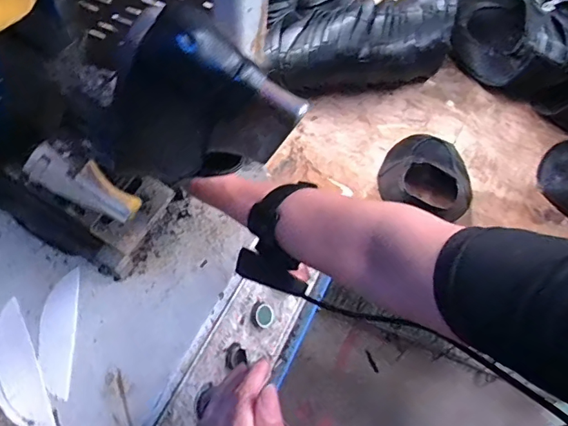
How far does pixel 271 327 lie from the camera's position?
0.616 meters

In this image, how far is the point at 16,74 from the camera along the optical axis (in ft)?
2.037

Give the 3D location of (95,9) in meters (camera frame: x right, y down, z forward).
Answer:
(-0.283, -0.307, 0.633)

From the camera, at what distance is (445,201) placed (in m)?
0.911

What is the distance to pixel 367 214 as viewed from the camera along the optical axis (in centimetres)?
36.6

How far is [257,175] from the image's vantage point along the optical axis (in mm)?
659

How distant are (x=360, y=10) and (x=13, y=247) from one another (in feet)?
2.692

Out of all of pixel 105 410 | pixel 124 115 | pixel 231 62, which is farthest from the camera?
pixel 105 410

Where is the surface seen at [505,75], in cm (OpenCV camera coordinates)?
(49.3, -31.6, 109.8)

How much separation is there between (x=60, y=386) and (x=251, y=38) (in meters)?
0.448

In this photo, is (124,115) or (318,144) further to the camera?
(318,144)

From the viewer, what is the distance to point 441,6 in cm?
103.0

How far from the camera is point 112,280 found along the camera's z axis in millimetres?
560

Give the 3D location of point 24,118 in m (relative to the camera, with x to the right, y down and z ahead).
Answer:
(-0.401, -0.146, 0.646)

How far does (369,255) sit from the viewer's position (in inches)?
14.31

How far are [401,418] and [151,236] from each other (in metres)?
1.046

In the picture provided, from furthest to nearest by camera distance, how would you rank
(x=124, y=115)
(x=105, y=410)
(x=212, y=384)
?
1. (x=212, y=384)
2. (x=105, y=410)
3. (x=124, y=115)

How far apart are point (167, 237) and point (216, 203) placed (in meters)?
0.154

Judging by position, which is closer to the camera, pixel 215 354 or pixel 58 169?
pixel 58 169

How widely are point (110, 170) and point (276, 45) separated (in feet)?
2.041

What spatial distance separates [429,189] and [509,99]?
14.34 inches

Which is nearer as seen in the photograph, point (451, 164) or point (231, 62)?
point (231, 62)

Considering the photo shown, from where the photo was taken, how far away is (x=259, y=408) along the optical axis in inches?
13.12
